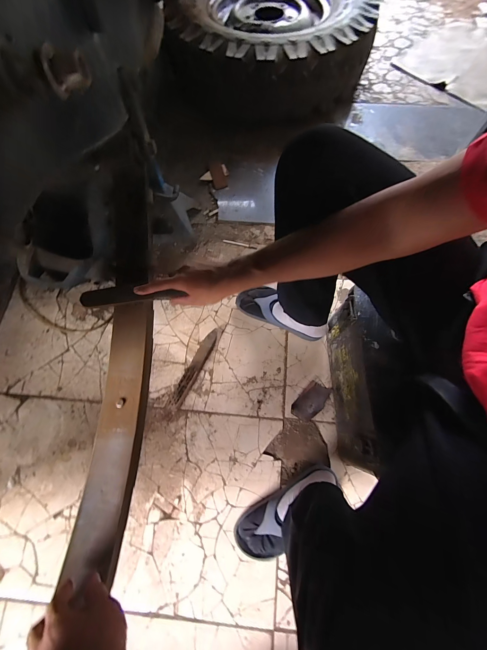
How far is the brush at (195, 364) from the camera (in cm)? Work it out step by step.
Edges: (216, 328), (170, 410)
Actual size across the line of sight: about 25.0 cm
Apparent size = sqrt((216 - 170)^2 + (410 - 328)^2) = 94 px
Focal length: about 270 px
Distance from the camera = focal length * actual size / apparent size = 270 * 25.0 / 94 = 71.8 cm
